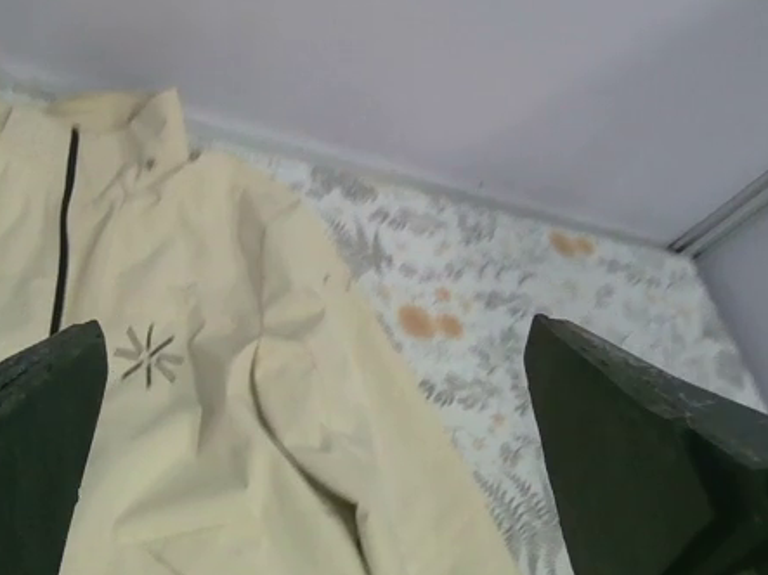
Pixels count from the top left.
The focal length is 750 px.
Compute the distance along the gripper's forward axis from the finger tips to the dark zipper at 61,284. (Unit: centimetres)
24 centimetres
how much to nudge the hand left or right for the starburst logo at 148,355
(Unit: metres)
0.13 metres to the left
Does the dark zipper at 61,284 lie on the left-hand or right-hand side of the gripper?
left
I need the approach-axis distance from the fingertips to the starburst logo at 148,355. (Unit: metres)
0.21 metres
